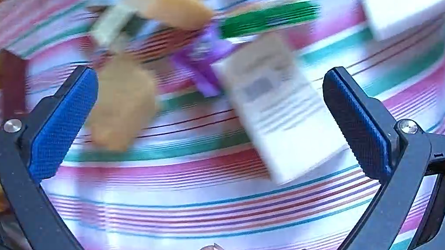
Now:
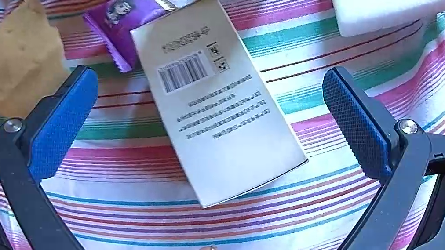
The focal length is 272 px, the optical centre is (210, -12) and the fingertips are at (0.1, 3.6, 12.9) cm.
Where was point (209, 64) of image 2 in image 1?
[275, 79]
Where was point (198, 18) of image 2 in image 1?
[264, 46]
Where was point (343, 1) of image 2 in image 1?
[375, 11]
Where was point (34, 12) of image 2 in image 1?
[127, 60]
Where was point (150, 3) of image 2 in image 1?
[226, 41]
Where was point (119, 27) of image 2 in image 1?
[202, 63]
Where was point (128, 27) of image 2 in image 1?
[209, 61]
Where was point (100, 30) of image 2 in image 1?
[186, 67]
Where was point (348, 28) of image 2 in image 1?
[382, 34]
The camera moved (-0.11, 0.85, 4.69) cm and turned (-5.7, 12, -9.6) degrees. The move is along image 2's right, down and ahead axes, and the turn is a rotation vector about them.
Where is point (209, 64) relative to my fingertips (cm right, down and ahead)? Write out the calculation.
In image 1: (275, 79)
Lens distortion: too large to triangulate
Depth by eye ≈ 12.1 cm
Right of the camera = (x − centre x) × depth ÷ focal length = (209 − 210) × 12.1 ÷ 272 = 0.0 cm
Down from the camera = (y − centre y) × depth ÷ focal length = (64 − (-12)) × 12.1 ÷ 272 = 3.4 cm
From the fingertips = (right, down, depth) − fingertips = (0.0, 3.4, 12.1) − (0.1, 3.6, 12.9) = (-0.1, -0.2, -0.8) cm
Would the fingertips close on that exact spot? yes
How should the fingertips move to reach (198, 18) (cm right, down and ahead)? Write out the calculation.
In image 1: (264, 46)
Lens distortion: small
Corrected for the turn = (264, 46) rotated by (5.7, -12, 9.6) degrees = (198, 21)
Parallax in y = 21 − 18 = 3 px, too small to triangulate
Depth by eye ≈ 13.4 cm
Right of the camera = (x − centre x) × depth ÷ focal length = (198 − 210) × 13.4 ÷ 272 = -0.6 cm
Down from the camera = (y − centre y) × depth ÷ focal length = (18 − (-12)) × 13.4 ÷ 272 = 1.5 cm
From the fingertips = (right, down, depth) − fingertips = (-0.6, 1.5, 13.4) − (0.1, 3.6, 12.9) = (-0.7, -2.1, 0.5) cm
Would the fingertips close on that exact spot? no
